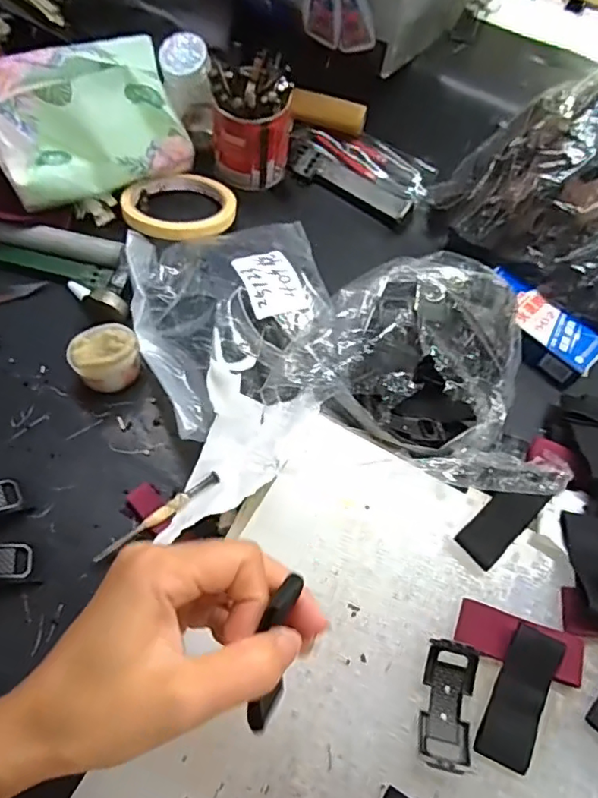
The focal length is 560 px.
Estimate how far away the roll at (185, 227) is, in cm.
46.3
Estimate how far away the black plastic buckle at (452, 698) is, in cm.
28.2
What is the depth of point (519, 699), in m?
0.279
